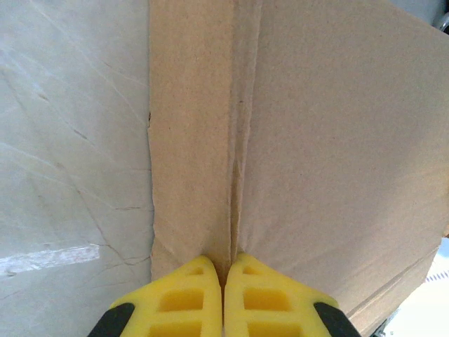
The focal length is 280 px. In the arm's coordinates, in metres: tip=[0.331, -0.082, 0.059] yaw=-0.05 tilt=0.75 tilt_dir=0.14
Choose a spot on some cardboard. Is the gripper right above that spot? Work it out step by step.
Cardboard: at (316, 140)
Spot straight below the gripper: (184, 246)
Error right in the image ≈ 0.093 m
Error up in the image ≈ 0.028 m
Image right, in the arm's axes = (cos(yaw), sin(yaw)) = (cos(-0.05), sin(-0.05)) = (0.999, -0.050)
Image up, in the arm's axes = (-sin(yaw), cos(yaw)) = (0.050, 0.999)
Move = error right · image right + error up · image up = 0.093 · (0.999, -0.050) + 0.028 · (0.050, 0.999) = (0.094, 0.023) m
Target = tip + move = (0.331, -0.082) + (0.094, 0.023) = (0.425, -0.059) m
Distance to move = √(0.094² + 0.023²) = 0.097 m
Lined up (within 0.02 m)? 0.097 ≥ 0.02, so no
